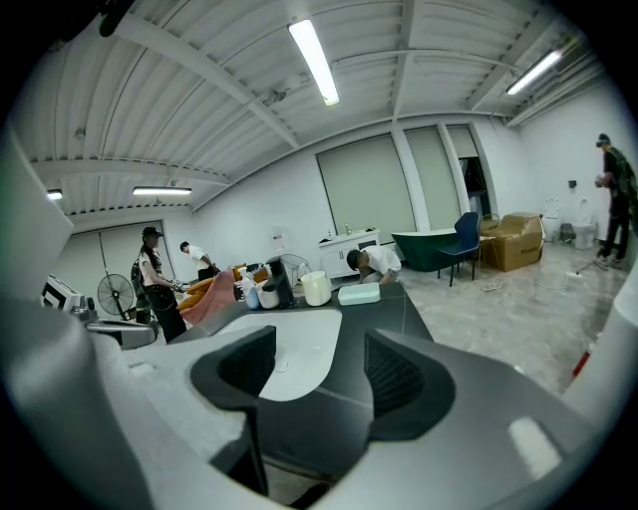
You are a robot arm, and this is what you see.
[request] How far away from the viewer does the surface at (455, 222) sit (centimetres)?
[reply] The depth is 240.2 cm.
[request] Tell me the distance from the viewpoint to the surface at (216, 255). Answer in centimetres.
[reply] Maybe 384.4 cm.
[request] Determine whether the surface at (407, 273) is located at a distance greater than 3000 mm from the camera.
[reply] Nope
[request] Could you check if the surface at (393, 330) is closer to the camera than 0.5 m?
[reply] Yep
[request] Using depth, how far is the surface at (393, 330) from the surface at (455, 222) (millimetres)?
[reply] Best guess: 3387 mm.
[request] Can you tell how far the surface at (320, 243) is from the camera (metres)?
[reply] Roughly 2.509 m from the viewpoint.
